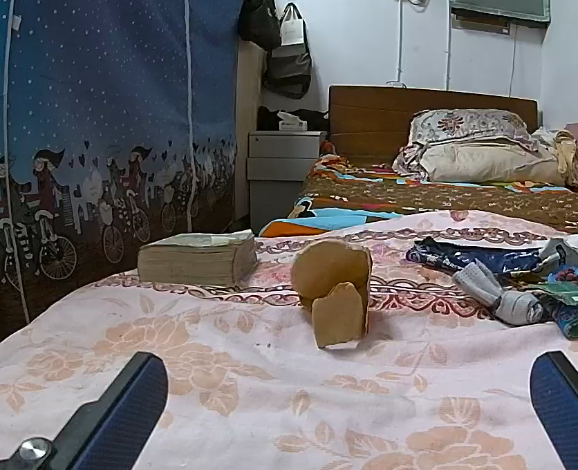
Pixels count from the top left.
**Question:** Camera-to-spot at pixel (347, 299) range, in cm? No need to be exact. Spell it out.
**Answer:** Twenty-five centimetres.

**Question:** What's the depth to the spot at pixel (399, 347), in cm? No need to be exact. Spell it out.
**Answer:** Twenty-four centimetres.

**Question:** how far away is the spot at pixel (184, 260) from the camera in this shot
I need it in cm. No need to be exact. Spell it out.
**Answer:** Thirty-six centimetres.

**Question:** Compare the spot at pixel (420, 151) with the spot at pixel (49, 202): which one is closer to the camera?
**Answer:** The spot at pixel (49, 202).

**Question:** Check: the spot at pixel (118, 154) nearer than 200 centimetres to camera?
**Answer:** Yes.

**Question:** What's the depth of the spot at pixel (570, 126) in this frame, in cm? No need to be exact. Spell it out.
**Answer:** Two hundred nine centimetres.

